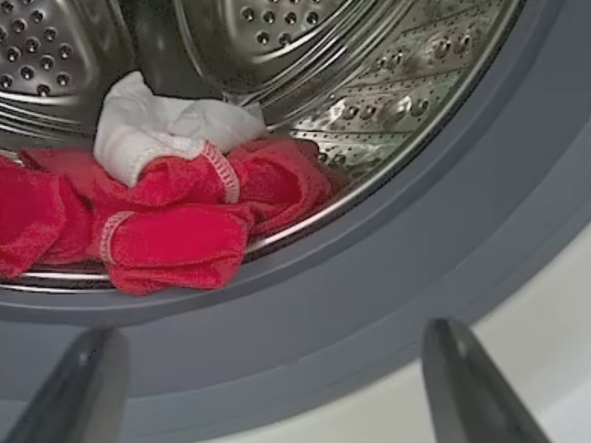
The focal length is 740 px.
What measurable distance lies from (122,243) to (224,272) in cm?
3.8

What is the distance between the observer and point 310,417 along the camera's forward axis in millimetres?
245

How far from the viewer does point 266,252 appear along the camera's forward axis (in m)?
0.280

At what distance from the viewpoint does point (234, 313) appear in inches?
10.22

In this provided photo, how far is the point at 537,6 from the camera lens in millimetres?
230

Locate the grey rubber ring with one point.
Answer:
[239,375]

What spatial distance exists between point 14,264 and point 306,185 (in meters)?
0.110

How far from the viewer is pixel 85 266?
277mm

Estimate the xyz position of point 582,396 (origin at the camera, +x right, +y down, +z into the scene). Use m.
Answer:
(0.102, 0.063, 0.260)

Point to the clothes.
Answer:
(8, 204)

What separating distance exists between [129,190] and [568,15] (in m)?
0.153

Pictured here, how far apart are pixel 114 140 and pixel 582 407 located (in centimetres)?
19.3

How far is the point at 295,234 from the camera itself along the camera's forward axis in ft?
0.928

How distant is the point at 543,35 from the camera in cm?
23.1

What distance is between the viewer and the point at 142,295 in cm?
27.0

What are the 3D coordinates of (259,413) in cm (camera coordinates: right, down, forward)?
(-1.2, 6.3, 24.0)
